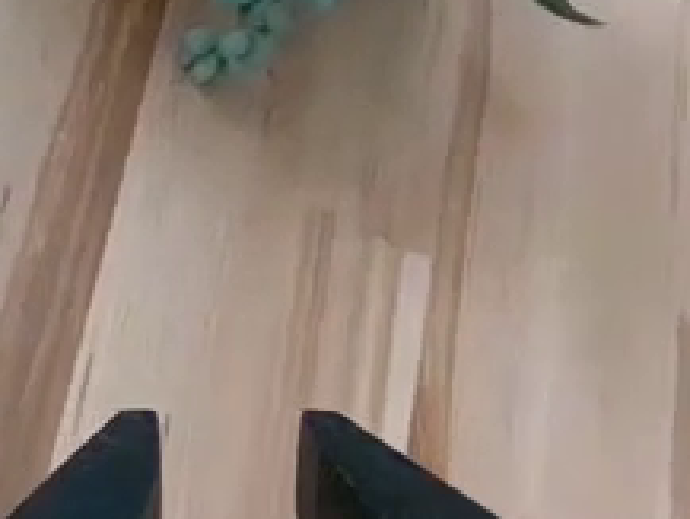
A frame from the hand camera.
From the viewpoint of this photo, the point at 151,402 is 21.5 cm away.
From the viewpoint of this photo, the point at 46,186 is 21.0 cm away.
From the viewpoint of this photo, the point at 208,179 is 23.7 cm away.
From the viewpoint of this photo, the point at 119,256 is 21.8 cm away.
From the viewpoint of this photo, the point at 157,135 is 23.1 cm away.
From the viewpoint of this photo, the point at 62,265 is 20.9 cm away.
